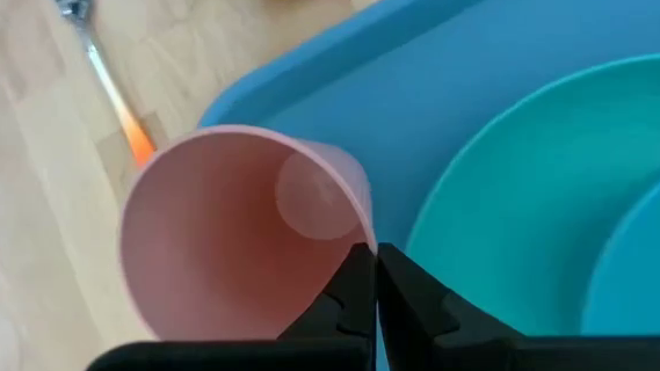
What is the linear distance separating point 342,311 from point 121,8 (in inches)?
10.16

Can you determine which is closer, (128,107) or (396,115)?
(396,115)

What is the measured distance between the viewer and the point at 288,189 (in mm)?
182

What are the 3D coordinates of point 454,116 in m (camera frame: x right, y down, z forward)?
(0.068, -0.038, 0.204)

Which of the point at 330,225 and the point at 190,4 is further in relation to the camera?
the point at 190,4

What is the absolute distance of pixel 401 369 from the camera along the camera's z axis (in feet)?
0.253

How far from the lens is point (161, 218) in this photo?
124 millimetres

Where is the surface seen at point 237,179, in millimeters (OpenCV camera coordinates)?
(-38, -3, 153)

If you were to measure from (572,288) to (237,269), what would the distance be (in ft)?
0.542

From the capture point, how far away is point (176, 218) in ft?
0.429

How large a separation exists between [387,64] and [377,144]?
0.045 meters

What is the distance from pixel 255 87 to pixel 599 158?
0.180 meters

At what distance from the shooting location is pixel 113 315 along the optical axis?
232 mm

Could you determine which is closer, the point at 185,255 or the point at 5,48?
the point at 185,255

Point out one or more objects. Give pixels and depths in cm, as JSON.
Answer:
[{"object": "pink cup", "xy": [233, 226], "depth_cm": 15.7}]

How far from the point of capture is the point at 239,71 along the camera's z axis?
22.7 cm

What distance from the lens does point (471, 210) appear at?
0.187m

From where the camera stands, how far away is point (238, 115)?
211 millimetres
